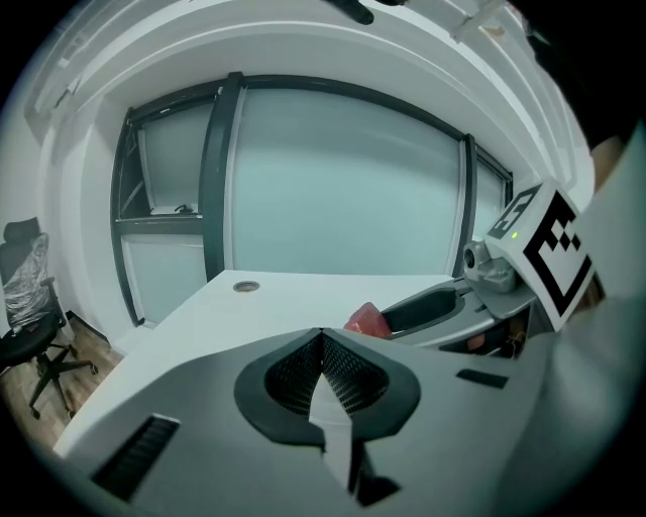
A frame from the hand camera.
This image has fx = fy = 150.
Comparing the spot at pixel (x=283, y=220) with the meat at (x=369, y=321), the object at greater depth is the spot at pixel (x=283, y=220).
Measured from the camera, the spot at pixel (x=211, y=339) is 18.4 centimeters away.
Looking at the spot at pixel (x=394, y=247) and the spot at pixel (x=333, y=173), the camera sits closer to the spot at pixel (x=333, y=173).
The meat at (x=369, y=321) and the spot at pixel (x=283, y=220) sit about 74.4 centimeters from each other.
